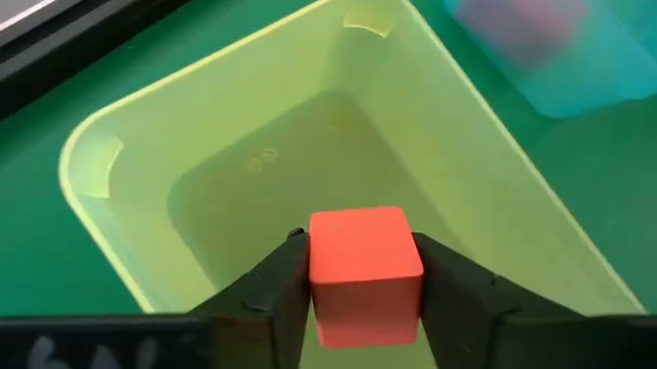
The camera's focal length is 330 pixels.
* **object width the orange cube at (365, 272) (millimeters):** 28
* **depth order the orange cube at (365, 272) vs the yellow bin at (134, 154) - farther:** yellow bin
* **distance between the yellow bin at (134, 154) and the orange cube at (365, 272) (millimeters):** 88
